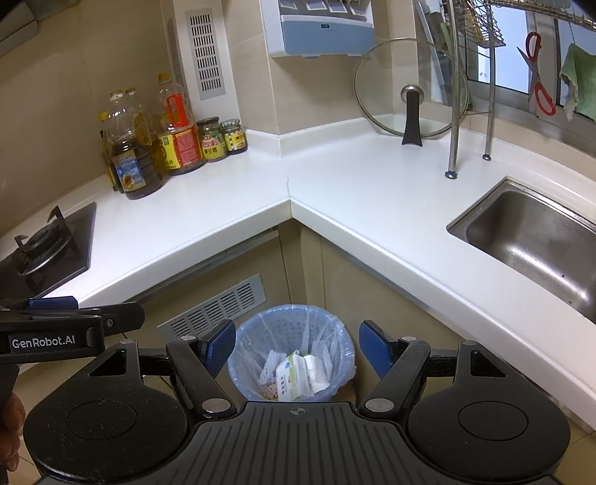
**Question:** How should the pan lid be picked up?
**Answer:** By its black knob, gently

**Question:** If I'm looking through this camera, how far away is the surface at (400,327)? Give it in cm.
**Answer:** 40.3 cm

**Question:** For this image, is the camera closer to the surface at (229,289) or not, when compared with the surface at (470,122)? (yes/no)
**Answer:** Yes

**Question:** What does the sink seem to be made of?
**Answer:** Stainless steel

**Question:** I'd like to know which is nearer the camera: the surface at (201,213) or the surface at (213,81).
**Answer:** The surface at (201,213)

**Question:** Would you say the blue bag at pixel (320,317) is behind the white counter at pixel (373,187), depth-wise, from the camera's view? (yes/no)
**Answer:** Yes

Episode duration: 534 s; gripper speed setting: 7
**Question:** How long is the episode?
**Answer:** 534 s

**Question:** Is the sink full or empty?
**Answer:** Empty

